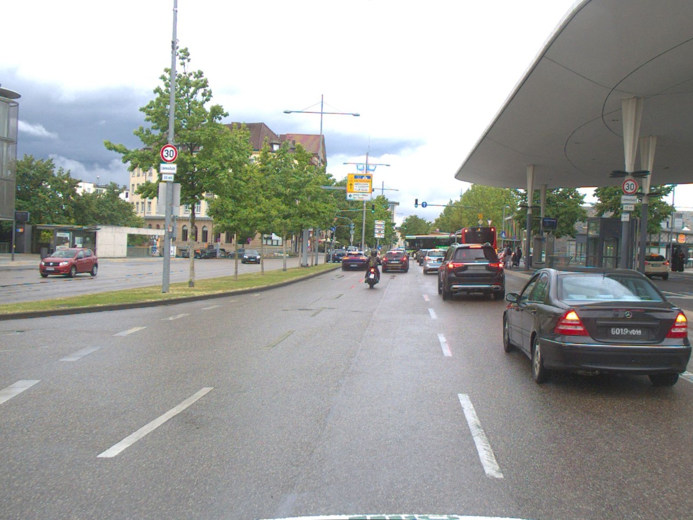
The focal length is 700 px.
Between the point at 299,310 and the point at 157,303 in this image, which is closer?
the point at 299,310

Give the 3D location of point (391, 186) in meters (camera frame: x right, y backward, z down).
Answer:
(3.38, -52.55, -5.22)

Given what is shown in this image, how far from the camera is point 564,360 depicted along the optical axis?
761cm

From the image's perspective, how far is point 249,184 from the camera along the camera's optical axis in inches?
1268

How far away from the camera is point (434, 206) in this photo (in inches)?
2836

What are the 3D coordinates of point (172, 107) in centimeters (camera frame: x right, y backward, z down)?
(-652, -2634, -543)

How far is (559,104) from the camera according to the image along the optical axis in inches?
1160

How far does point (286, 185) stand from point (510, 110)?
55.4 ft

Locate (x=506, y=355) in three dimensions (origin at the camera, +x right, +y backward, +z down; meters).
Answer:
(2.54, -11.02, 1.45)

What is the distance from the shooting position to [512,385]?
8491mm

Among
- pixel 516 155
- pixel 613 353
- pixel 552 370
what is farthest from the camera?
pixel 516 155

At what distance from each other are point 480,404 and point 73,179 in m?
76.1

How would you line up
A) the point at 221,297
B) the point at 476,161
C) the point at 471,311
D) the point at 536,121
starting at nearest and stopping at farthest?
the point at 471,311 → the point at 221,297 → the point at 536,121 → the point at 476,161

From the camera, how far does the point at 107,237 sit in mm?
71645

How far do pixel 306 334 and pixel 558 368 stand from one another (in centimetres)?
684

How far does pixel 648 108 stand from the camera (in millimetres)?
28695

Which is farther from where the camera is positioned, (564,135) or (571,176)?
(571,176)

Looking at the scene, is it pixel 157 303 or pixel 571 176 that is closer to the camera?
pixel 157 303

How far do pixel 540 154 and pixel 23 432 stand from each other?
40254mm

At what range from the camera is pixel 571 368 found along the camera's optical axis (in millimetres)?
7611

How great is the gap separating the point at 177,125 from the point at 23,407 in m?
19.4

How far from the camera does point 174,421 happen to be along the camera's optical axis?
664 cm

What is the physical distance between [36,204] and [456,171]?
144 feet
